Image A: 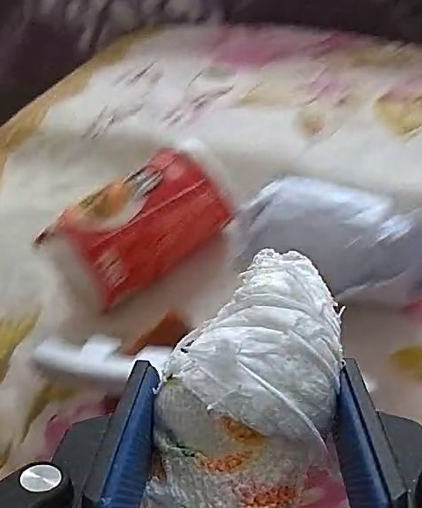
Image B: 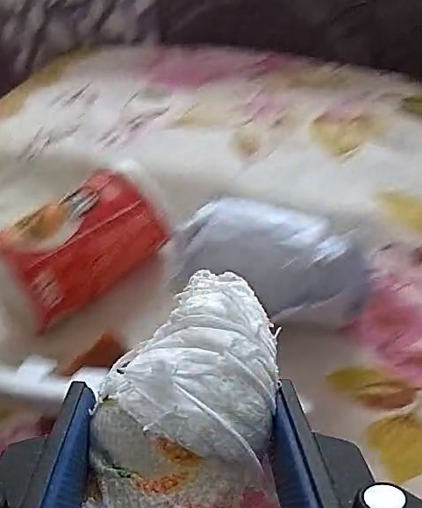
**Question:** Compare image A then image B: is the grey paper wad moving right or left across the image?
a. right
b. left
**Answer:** b

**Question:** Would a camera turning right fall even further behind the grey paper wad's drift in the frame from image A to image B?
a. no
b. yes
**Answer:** b

